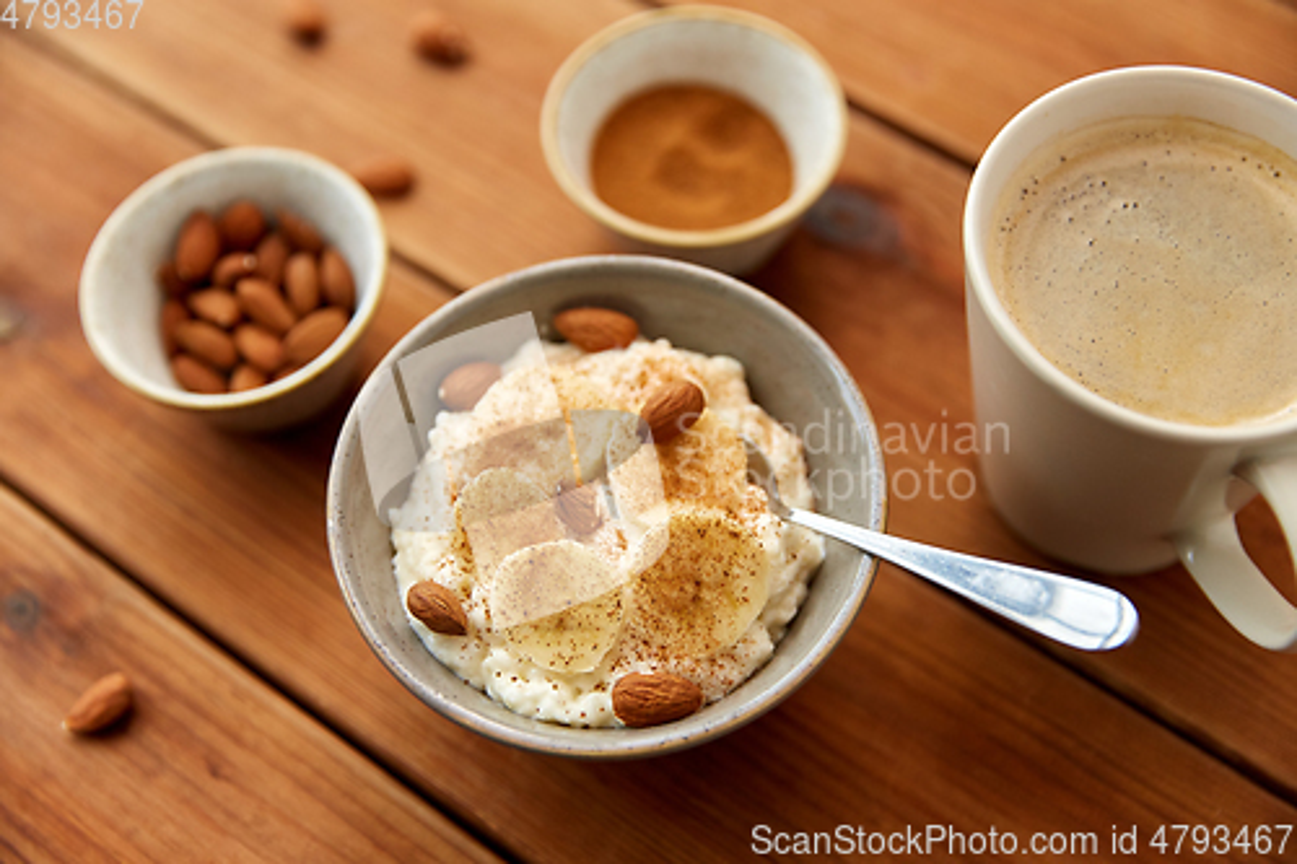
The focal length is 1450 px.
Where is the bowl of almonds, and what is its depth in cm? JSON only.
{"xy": [237, 286], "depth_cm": 42.3}
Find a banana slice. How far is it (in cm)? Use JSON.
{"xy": [696, 585], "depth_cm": 35.3}
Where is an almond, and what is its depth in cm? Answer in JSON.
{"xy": [654, 699], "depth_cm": 33.9}
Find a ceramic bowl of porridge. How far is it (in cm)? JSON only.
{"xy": [603, 507], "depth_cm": 36.5}
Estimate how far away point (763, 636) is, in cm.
35.3
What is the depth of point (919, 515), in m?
0.40
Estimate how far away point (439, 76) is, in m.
0.47
